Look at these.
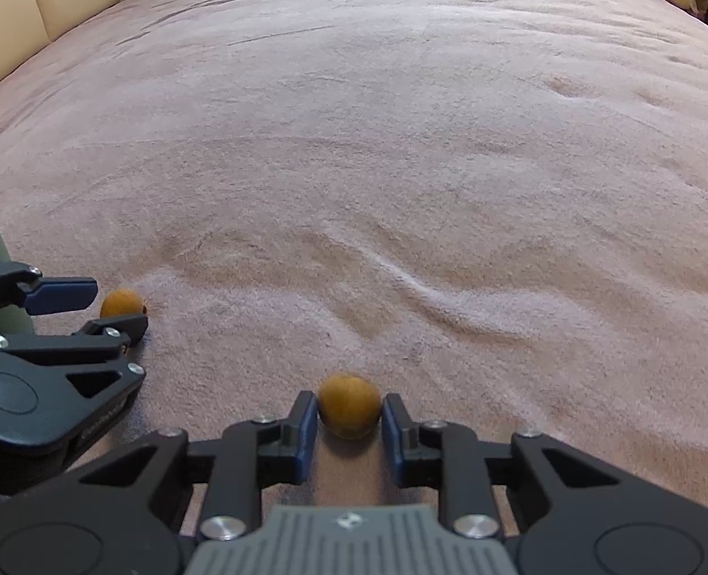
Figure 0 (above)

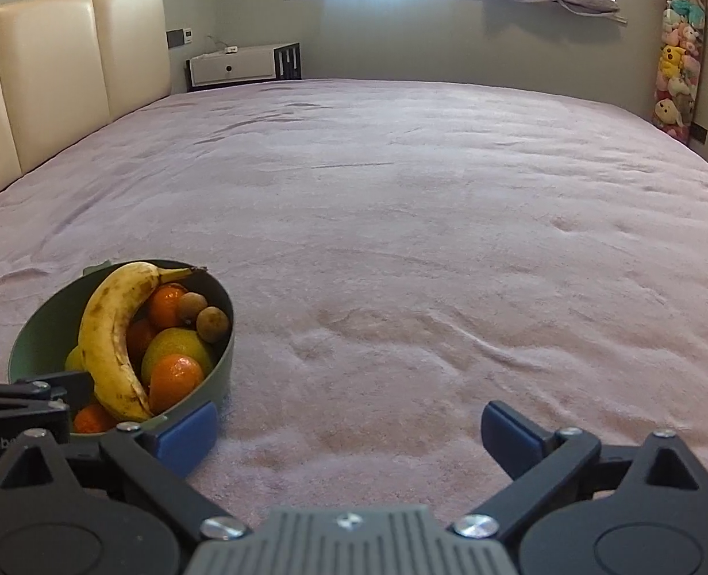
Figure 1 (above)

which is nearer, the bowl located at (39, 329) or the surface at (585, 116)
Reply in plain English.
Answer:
Going with the bowl located at (39, 329).
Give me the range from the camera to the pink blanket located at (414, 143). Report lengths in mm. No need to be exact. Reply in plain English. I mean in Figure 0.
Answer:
The pink blanket located at (414, 143) sits about 291 millimetres away.
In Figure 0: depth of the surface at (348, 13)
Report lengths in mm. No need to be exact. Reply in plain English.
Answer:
Approximately 552 millimetres.
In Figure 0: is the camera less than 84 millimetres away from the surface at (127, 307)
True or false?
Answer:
False.
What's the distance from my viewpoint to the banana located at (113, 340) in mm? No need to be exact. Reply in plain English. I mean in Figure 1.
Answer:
Roughly 281 millimetres.
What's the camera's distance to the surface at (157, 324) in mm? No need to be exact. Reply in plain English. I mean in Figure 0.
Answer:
It's about 215 millimetres away.
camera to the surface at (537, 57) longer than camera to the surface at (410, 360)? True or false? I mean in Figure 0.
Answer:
True.
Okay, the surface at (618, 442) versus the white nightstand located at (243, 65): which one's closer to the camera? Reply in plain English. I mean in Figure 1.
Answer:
The surface at (618, 442).
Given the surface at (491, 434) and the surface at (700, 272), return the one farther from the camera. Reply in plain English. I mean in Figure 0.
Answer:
The surface at (700, 272), it's more distant.
